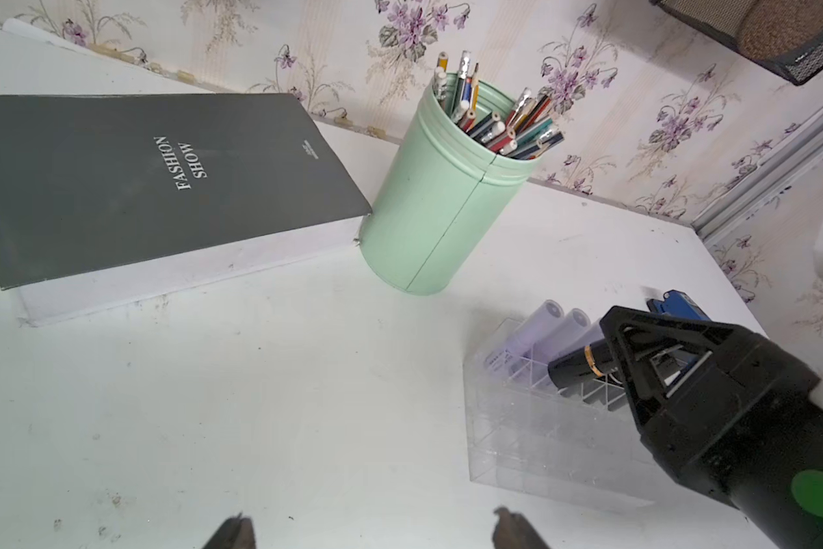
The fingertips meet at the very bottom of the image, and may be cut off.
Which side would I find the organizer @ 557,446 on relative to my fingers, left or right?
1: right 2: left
1
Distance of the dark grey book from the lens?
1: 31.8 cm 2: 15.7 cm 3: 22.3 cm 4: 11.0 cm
1
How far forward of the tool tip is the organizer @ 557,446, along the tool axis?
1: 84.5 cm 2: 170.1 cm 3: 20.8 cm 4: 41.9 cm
3
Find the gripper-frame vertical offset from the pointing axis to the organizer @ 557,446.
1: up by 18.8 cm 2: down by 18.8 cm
2
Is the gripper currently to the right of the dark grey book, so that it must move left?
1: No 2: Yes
2
